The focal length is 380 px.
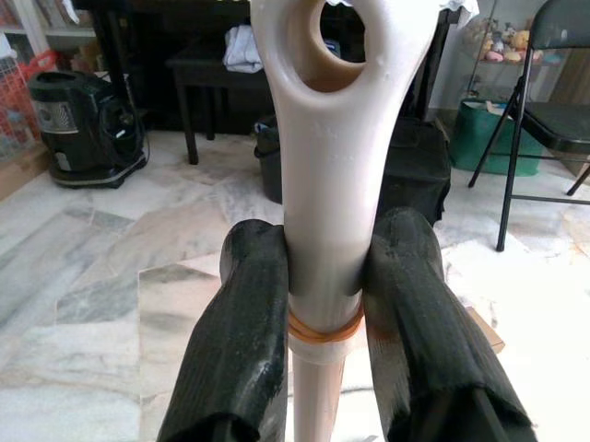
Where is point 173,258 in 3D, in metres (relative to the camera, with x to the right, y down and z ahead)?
(-0.381, 0.114, 1.154)

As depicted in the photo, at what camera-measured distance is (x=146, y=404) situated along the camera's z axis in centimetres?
80.8

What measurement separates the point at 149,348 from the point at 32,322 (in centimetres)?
32.8

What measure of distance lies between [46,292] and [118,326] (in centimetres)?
26.3

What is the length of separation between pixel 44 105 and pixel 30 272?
0.584 meters

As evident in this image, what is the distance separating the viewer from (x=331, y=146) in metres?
0.068

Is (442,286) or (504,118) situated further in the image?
(504,118)

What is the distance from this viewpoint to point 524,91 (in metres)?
1.157

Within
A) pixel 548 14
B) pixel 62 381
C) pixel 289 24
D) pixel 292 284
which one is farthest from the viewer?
pixel 548 14

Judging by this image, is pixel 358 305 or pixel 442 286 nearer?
pixel 442 286

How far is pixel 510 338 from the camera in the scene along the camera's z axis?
96.2 centimetres

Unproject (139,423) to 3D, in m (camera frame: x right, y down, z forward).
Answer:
(-0.330, 0.420, 0.779)

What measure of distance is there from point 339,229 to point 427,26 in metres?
0.040

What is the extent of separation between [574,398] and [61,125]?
66.60 inches

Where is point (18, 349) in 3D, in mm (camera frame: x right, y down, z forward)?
(-672, 309, 903)

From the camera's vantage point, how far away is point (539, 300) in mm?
1064

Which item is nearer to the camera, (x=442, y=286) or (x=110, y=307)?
(x=442, y=286)

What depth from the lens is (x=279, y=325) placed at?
0.064 metres

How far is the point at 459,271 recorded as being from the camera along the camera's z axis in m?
1.149

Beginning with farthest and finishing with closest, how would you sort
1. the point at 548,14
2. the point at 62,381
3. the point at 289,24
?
the point at 548,14, the point at 62,381, the point at 289,24

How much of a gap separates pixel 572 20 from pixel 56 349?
169.2 centimetres

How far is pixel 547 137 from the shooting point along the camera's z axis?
1060mm

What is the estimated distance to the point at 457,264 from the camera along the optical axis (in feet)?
3.844
